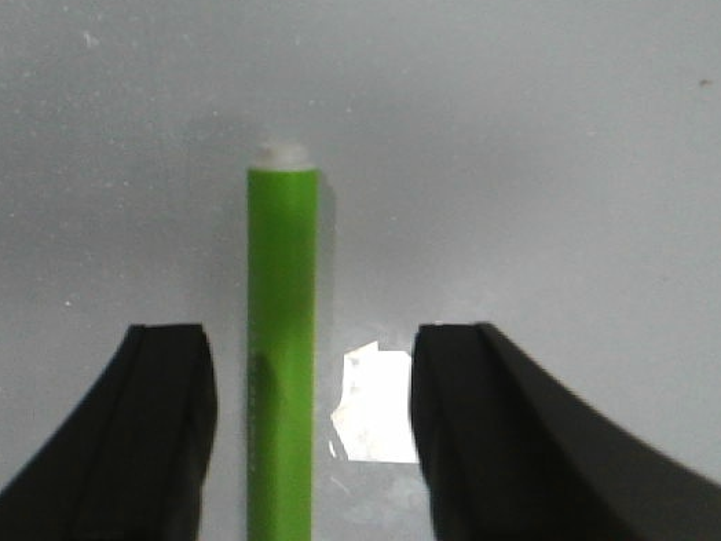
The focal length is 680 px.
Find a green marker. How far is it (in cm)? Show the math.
Location: (282, 176)
Opposite edges: (249, 342), (314, 342)
Size in pixels = 314 - 249 = 65 px
True size ≈ 1.4 cm
Distance from the camera = focal length × true size / size in pixels = 680 × 1.4 / 65 = 14.6 cm
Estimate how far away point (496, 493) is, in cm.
7.6
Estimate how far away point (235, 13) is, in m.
0.150
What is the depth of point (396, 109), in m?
0.153
